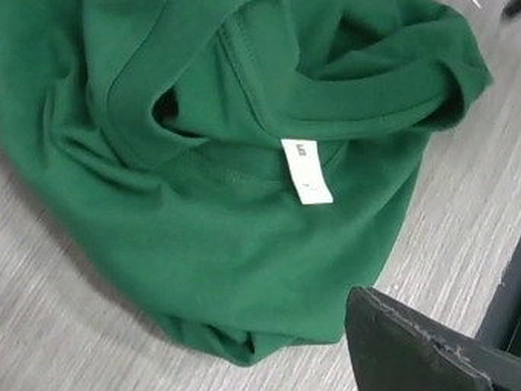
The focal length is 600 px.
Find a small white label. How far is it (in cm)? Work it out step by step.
Pixel: (299, 151)
Opposite edges: (298, 140), (316, 203)
Size in the image = sqrt((316 - 298)^2 + (203 - 140)^2) = 66 px
Real size: about 3.3 cm
Depth = focal length * real size / size in the image = 600 * 3.3 / 66 = 30.0 cm
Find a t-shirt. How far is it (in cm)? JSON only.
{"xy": [176, 17], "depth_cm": 23.5}
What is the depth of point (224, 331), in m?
0.265
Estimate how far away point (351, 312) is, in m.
0.148
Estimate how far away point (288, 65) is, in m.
0.279
